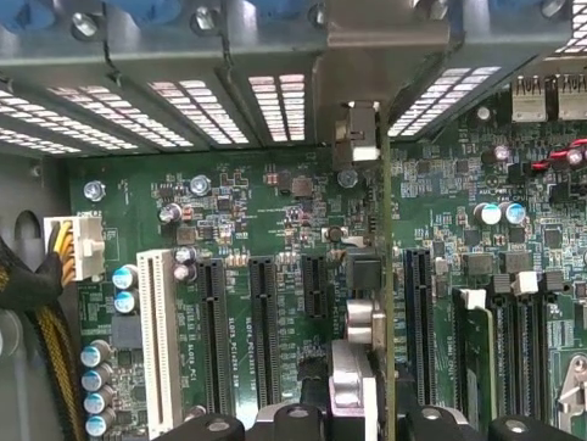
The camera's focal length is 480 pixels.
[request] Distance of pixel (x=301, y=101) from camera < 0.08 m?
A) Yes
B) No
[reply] B
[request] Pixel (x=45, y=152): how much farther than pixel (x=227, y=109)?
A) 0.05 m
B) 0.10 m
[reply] A
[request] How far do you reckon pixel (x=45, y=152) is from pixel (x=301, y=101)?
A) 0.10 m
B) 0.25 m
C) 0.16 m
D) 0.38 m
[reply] A
